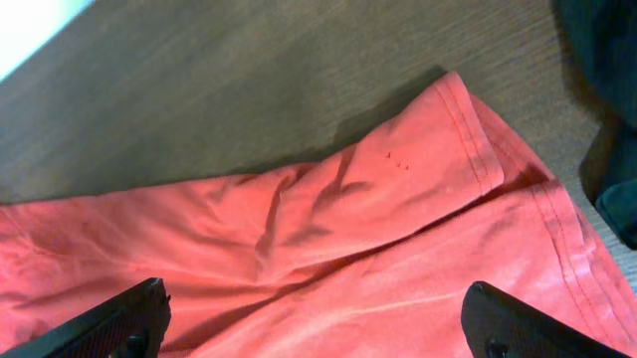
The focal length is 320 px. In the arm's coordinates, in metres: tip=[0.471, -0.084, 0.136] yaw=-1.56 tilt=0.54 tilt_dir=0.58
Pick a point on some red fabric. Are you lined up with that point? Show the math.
Red fabric: pixel (319, 259)
Where the gripper would land: (373, 234)
Error right in the image ≈ -0.036 m
Error up in the image ≈ -0.018 m
Image right, in the arm's axes = (cos(yaw), sin(yaw)) = (cos(-1.56), sin(-1.56)) = (0.011, -1.000)
Image up, in the arm's axes = (-sin(yaw), cos(yaw)) = (1.000, 0.011)
Move = error right × image right + error up × image up = -0.036 × (0.011, -1.000) + (-0.018) × (1.000, 0.011) = (-0.018, 0.036) m
Goal = tip + move = (0.471, -0.084) + (-0.018, 0.036) = (0.453, -0.048) m
Length of the move = √((-0.018)² + 0.036²) = 0.040 m
Lined up (within 0.02 m)? 0.040 ≥ 0.02, so no
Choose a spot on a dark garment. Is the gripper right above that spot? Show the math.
Dark garment: pixel (598, 20)
Where the gripper would land: (373, 234)
Error right in the image ≈ 0.125 m
Error up in the image ≈ 0.126 m
Image right, in the arm's axes = (cos(yaw), sin(yaw)) = (cos(-1.56), sin(-1.56)) = (0.011, -1.000)
Image up, in the arm's axes = (-sin(yaw), cos(yaw)) = (1.000, 0.011)
Move = error right × image right + error up × image up = 0.125 × (0.011, -1.000) + 0.126 × (1.000, 0.011) = (0.127, -0.124) m
Goal = tip + move = (0.471, -0.084) + (0.127, -0.124) = (0.598, -0.208) m
Length of the move = √(0.127² + (-0.124)²) = 0.177 m
Lined up (within 0.02 m)? 0.177 ≥ 0.02, so no
